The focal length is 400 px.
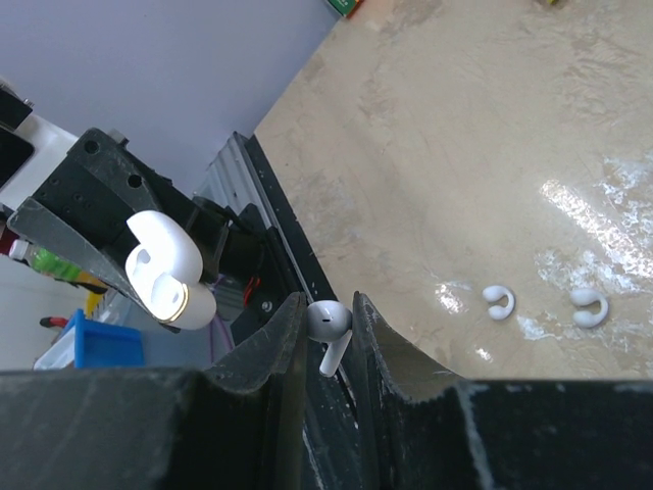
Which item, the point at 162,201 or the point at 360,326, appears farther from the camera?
the point at 162,201

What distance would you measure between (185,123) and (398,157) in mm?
430

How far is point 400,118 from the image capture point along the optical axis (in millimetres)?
471

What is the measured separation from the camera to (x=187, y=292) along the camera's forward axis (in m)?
0.180

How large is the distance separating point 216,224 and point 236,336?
1.011ft

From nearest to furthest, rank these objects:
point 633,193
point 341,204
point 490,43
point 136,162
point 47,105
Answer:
point 136,162 → point 633,193 → point 490,43 → point 341,204 → point 47,105

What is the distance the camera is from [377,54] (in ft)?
1.765

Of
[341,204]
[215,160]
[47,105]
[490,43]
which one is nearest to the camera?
[490,43]

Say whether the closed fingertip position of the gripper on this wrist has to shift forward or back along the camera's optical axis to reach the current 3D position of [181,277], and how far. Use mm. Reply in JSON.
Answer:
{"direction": "forward", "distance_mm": 21}

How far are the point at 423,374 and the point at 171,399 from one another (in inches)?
2.08

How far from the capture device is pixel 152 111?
666mm

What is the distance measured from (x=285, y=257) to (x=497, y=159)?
11.13 inches

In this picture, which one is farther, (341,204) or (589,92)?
(341,204)

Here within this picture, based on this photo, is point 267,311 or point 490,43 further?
point 267,311

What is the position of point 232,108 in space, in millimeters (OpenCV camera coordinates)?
(-182, -253, 712)

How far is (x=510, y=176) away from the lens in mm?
355

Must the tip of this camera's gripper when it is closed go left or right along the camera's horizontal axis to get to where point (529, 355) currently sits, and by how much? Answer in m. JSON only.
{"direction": "right", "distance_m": 0.148}

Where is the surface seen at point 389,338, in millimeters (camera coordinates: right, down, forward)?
(13, 21, 96)

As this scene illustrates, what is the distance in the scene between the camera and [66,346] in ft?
2.135

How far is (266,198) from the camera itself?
0.611 metres

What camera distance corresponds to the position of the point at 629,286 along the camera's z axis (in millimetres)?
272

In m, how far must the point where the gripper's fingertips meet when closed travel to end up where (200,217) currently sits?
0.148

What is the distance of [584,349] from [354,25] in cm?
53.7

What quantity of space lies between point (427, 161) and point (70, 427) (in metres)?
0.425

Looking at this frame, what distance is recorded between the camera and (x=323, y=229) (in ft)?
1.646

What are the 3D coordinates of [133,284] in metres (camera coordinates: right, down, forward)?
(-0.097, 0.016, 0.193)

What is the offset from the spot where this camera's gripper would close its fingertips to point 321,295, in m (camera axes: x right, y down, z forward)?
(-0.013, 0.034, 0.320)
